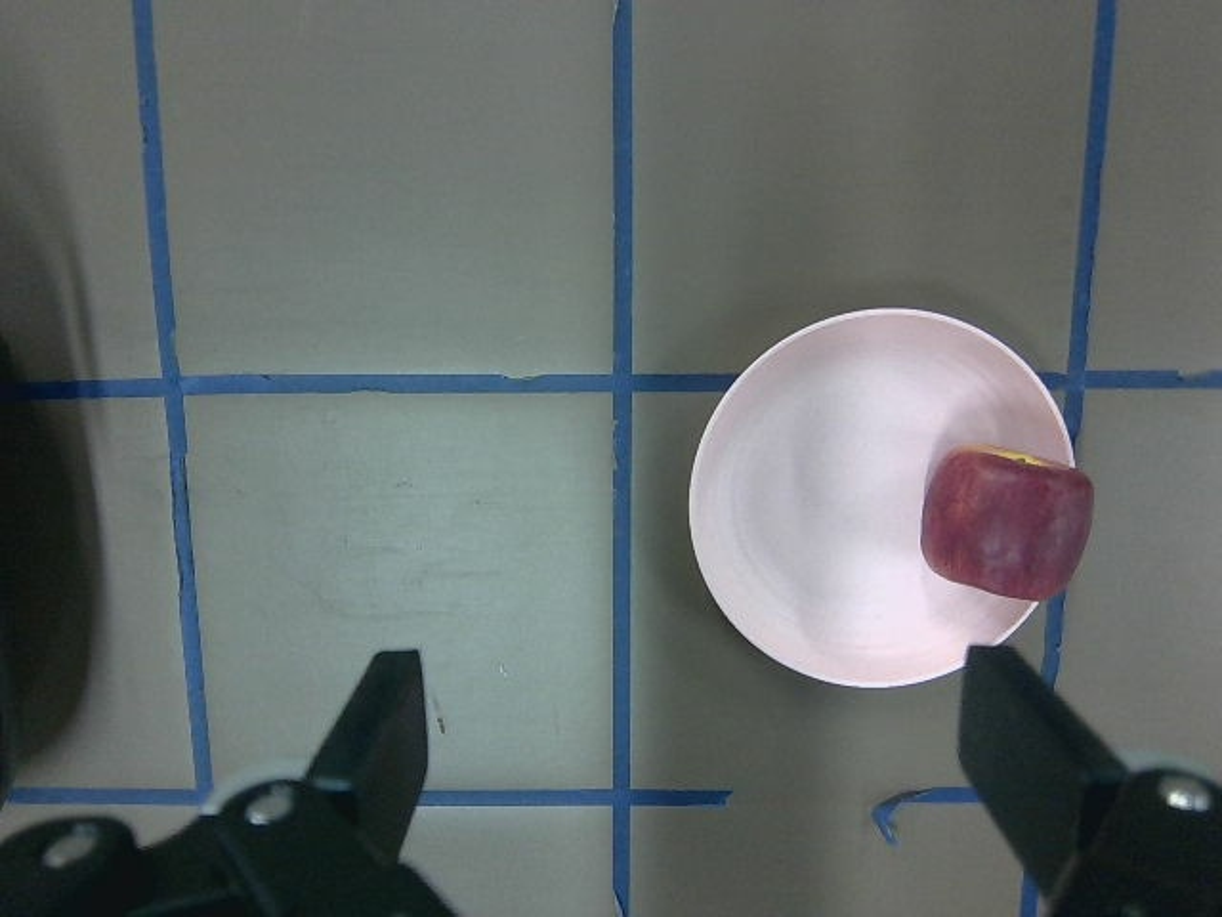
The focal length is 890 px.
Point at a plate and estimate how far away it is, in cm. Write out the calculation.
Location: (825, 440)
Opposite edges: (827, 681), (921, 313)
Span in the image = √((921 - 827)² + (681 - 313)²) = 380 px
Actual span ≈ 19.4 cm
Distance = focal length × actual span / span in the image = 890 × 19.4 / 380 = 45.4 cm
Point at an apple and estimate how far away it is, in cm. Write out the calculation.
Location: (1007, 514)
Opposite edges: (988, 592), (1021, 454)
Span in the image = √((1021 - 988)² + (592 - 454)²) = 142 px
Actual span ≈ 6.6 cm
Distance = focal length × actual span / span in the image = 890 × 6.6 / 142 = 41.4 cm
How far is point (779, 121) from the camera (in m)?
0.448
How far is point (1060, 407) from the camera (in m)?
0.470
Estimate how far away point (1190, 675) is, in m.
0.494
